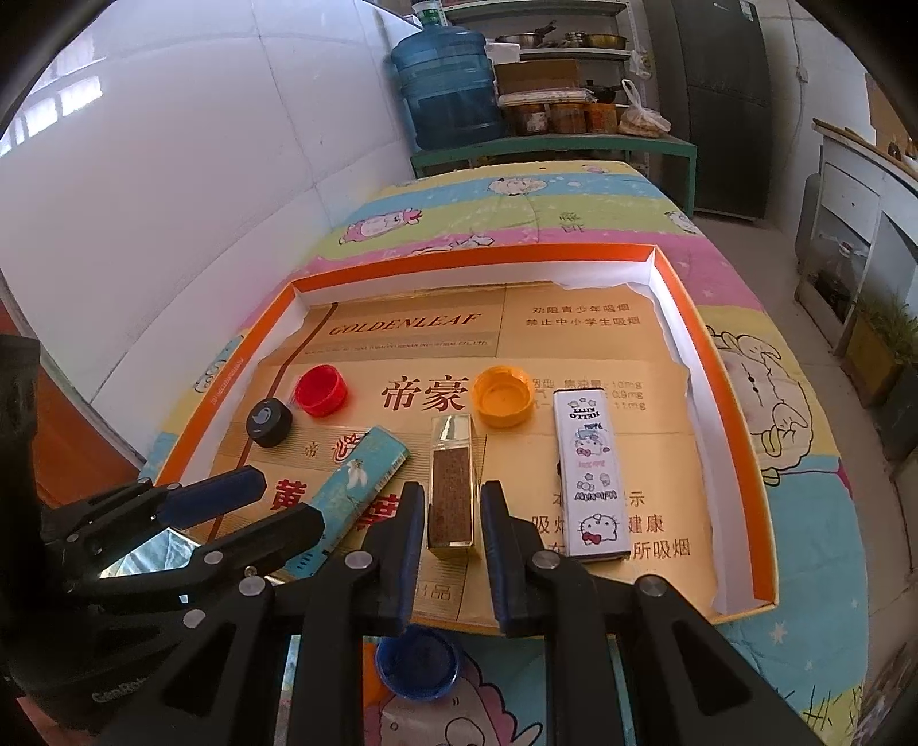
Question: If you measured from the camera, would the printed cardboard liner or the gold box be closer?
Answer: gold box

Question: Taking depth into account, what's the distance between the gold box seen at column 451, row 485 and the orange tray seen at column 719, row 394 in cm?
Answer: 13

Question: Does the width of the gold box exceed 3 cm?
Answer: No

Question: How far is the patterned blanket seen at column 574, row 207 away from the printed cardboard liner seen at column 401, row 345 in cm?
Answer: 29

